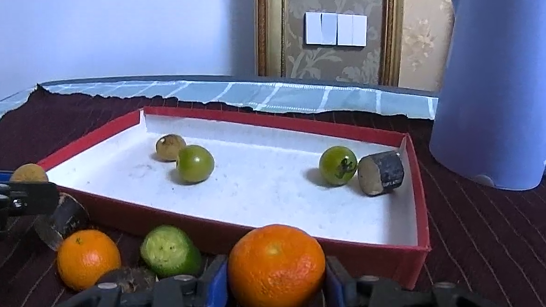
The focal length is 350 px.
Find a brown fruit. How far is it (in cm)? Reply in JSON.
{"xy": [169, 147], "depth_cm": 33.4}
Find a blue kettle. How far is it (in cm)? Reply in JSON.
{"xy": [515, 79], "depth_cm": 26.5}
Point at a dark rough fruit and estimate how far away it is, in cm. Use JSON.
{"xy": [129, 281], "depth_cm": 17.0}
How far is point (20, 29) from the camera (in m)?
0.868
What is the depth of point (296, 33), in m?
0.883
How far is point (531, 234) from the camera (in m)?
0.232
